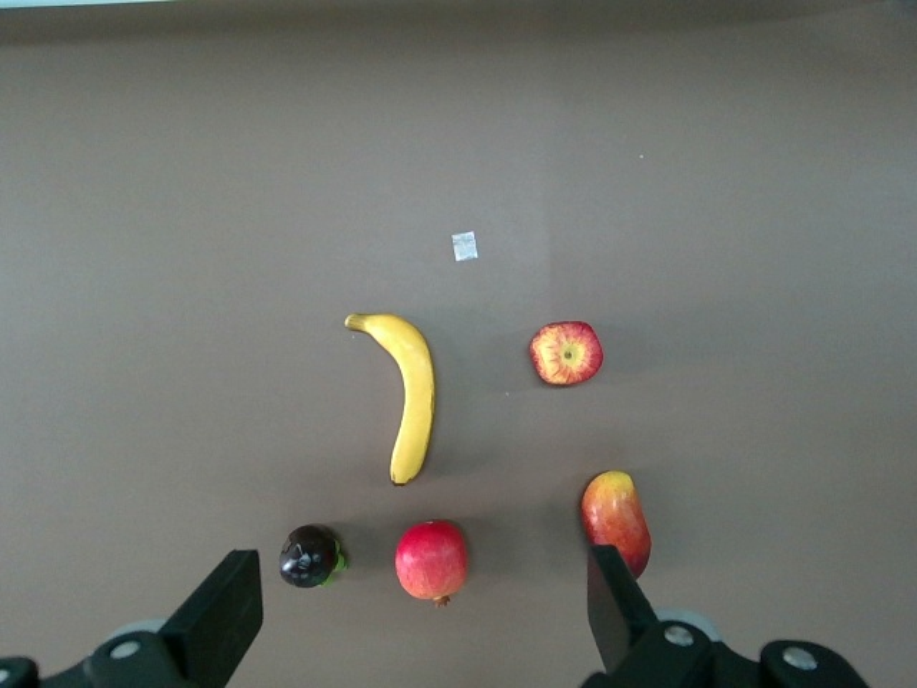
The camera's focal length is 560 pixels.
Input: Someone named the side of the red apple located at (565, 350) that the banana is on and got it right. Which side did they name, right or left?
(a) right
(b) left
Output: b
Input: From the camera's view, would pushing the banana on its left side make it slide toward the red apple?
(a) no
(b) yes
Output: b
